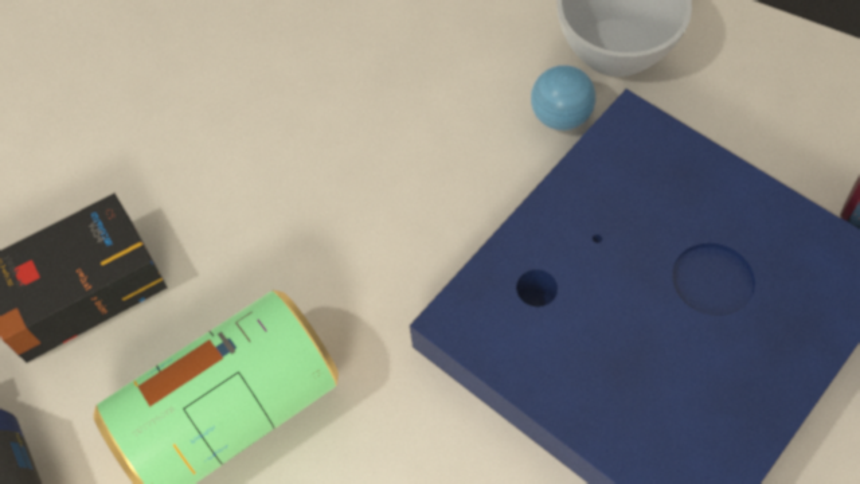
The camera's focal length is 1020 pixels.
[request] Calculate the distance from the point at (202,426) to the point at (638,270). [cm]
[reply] 26 centimeters
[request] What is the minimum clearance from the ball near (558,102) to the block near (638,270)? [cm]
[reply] 1 centimeter
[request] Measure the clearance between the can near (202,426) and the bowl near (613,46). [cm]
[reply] 25 centimeters
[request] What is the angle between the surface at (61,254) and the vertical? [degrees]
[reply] 90°
